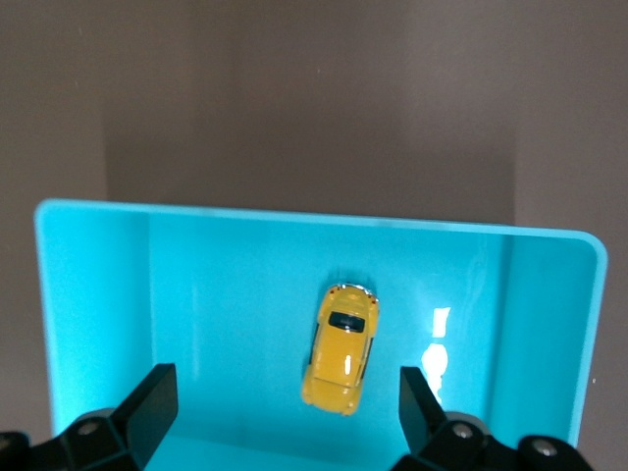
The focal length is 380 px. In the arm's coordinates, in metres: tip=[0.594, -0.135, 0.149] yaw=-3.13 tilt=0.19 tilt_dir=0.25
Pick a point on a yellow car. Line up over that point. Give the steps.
Yellow car: at (349, 308)
Going straight down, the gripper lands at: (333, 284)
Offset right in the picture ~ 0.014 m
Offset up in the picture ~ -0.013 m
Picture right, in the arm's axes = (cos(yaw), sin(yaw)) = (cos(-3.13), sin(-3.13)) = (-1.000, -0.012)
Picture up, in the arm's axes = (-sin(yaw), cos(yaw)) = (0.012, -1.000)
Move = offset right * picture right + offset up * picture up = 0.014 * (-1.000, -0.012) + (-0.013) * (0.012, -1.000) = (-0.014, 0.013) m
Target = tip + move = (0.594, -0.135) + (-0.014, 0.013) = (0.580, -0.122) m
Length of the move = sqrt((-0.014)**2 + 0.013**2) = 0.019 m
Lined up before the move (within 0.02 m)? 0.019 < 0.02, so yes
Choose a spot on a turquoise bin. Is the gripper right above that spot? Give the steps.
Turquoise bin: at (208, 289)
Going straight down, the gripper lands at: (333, 284)
Offset right in the picture ~ -0.111 m
Offset up in the picture ~ -0.013 m
Picture right, in the arm's axes = (cos(yaw), sin(yaw)) = (cos(-3.13), sin(-3.13)) = (-1.000, -0.012)
Picture up, in the arm's axes = (-sin(yaw), cos(yaw)) = (0.012, -1.000)
Move = offset right * picture right + offset up * picture up = -0.111 * (-1.000, -0.012) + (-0.013) * (0.012, -1.000) = (0.111, 0.014) m
Target = tip + move = (0.594, -0.135) + (0.111, 0.014) = (0.705, -0.121) m
Length of the move = sqrt(0.111**2 + 0.014**2) = 0.112 m
Lined up (within 0.02 m)? 0.112 >= 0.02, so no
